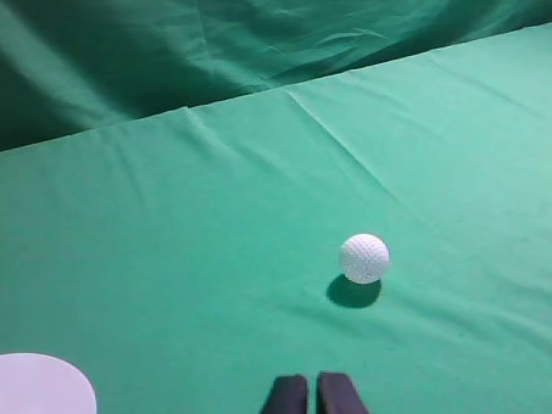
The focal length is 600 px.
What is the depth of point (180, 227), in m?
0.56
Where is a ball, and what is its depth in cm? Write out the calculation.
Location: (364, 257)
Endpoints: (364, 234), (364, 284)
Apparent size = 284 - 234 = 50 px
Actual size: about 3.9 cm
Depth = focal length * actual size / apparent size = 600 * 3.9 / 50 = 46.8 cm
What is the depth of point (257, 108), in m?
0.75
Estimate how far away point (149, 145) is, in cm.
68.3
